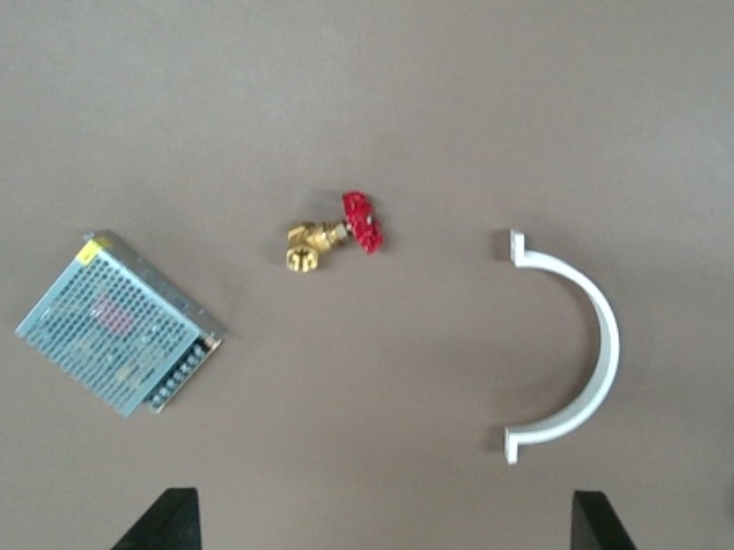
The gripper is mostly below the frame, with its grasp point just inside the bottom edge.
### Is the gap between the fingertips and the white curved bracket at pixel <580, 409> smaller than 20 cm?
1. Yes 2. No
2

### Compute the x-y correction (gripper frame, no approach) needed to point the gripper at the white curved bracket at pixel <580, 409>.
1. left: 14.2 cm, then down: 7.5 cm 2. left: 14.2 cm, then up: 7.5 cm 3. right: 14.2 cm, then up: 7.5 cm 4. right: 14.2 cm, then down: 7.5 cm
4

